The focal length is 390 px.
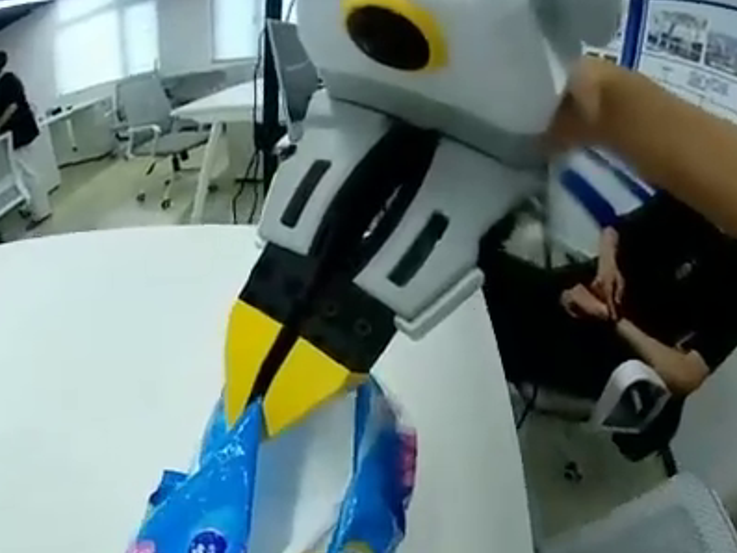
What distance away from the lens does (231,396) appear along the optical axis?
119 mm

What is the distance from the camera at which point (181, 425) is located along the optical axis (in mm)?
314

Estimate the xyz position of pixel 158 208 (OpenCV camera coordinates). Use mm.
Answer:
(-1412, -544, 2421)

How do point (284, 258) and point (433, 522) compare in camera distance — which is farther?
point (433, 522)

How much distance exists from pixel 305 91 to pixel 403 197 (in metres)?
0.739

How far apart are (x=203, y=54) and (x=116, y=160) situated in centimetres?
144.6

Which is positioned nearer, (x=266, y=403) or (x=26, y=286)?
(x=266, y=403)

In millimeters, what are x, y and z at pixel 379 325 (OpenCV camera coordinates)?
(3, 14, 114)

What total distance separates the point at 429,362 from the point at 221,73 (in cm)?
420.8

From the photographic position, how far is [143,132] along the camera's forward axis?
2.284 m

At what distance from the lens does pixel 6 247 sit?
60.3cm

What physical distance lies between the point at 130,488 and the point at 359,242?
29.6 centimetres

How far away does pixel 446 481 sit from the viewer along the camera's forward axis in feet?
0.981

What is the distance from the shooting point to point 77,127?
10.420ft

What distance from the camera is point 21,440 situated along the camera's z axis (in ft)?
0.863

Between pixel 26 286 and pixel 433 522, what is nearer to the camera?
pixel 433 522

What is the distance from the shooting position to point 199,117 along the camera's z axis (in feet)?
5.797

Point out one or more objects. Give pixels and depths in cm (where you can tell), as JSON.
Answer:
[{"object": "white table", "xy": [51, 412], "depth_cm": 29.9}, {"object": "seated person", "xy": [654, 292]}, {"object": "soft blue tissue pack", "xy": [181, 542], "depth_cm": 8.7}]
